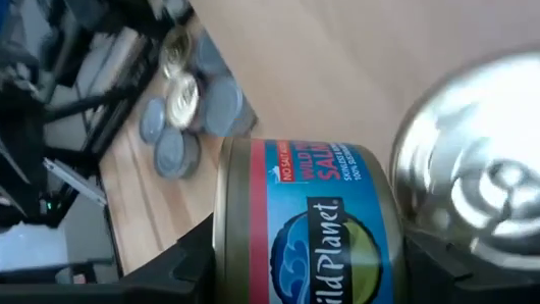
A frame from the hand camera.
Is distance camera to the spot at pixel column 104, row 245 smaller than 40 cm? no
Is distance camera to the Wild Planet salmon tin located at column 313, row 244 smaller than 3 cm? no
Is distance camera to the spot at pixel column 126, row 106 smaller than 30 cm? no
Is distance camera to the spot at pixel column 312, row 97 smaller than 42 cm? yes
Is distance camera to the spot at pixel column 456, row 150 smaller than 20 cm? yes
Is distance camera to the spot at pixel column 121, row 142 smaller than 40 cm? no
